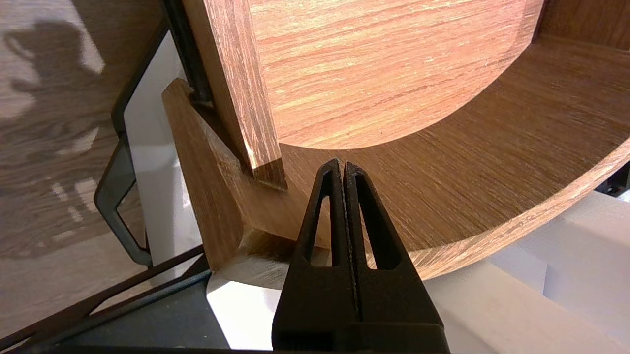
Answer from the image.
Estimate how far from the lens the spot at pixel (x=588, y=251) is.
Roughly 20 cm from the viewpoint.
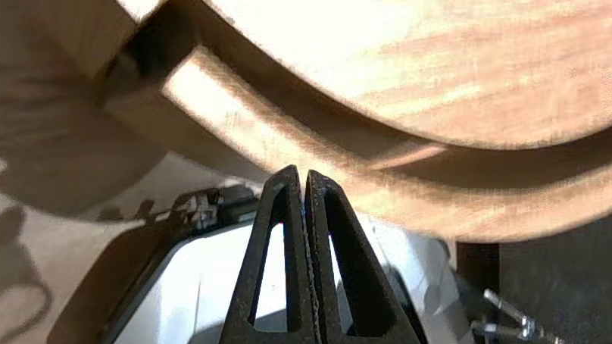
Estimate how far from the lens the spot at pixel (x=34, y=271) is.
Roughly 66 cm from the viewpoint.
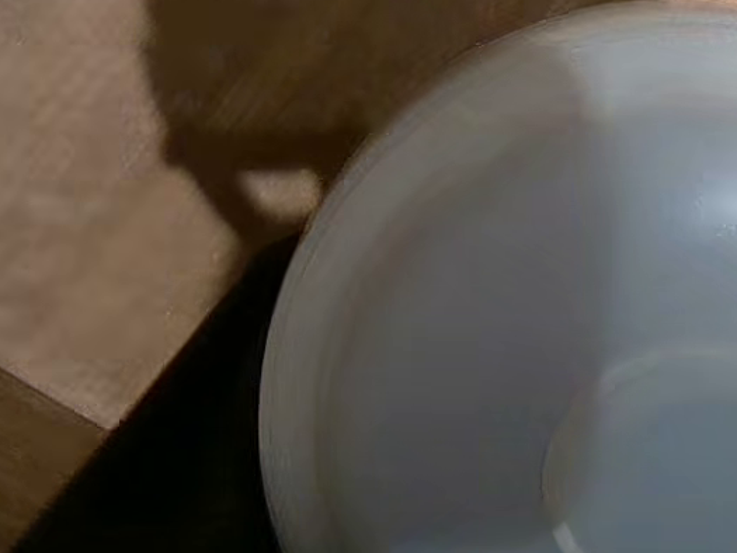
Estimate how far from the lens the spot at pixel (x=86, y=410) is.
Roughly 15 cm from the viewpoint.
